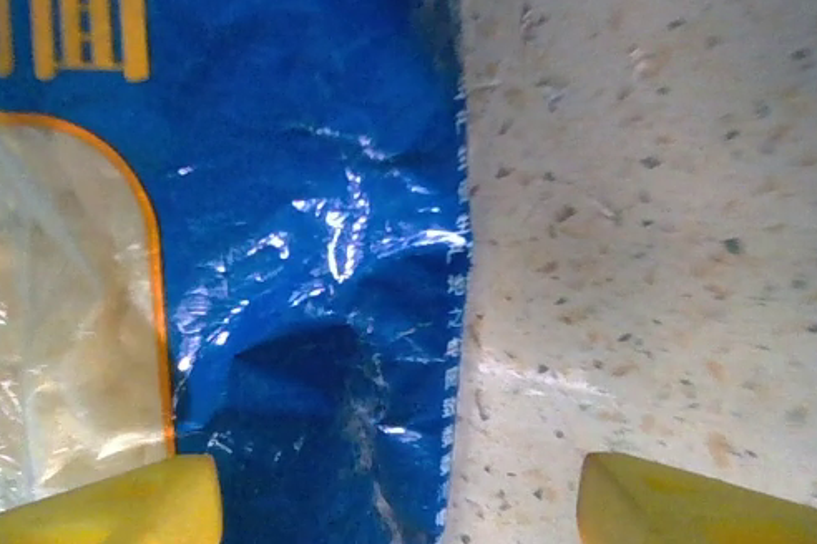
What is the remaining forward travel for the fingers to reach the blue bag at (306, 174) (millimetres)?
11 mm

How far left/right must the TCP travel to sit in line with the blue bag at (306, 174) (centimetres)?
1.2 cm left

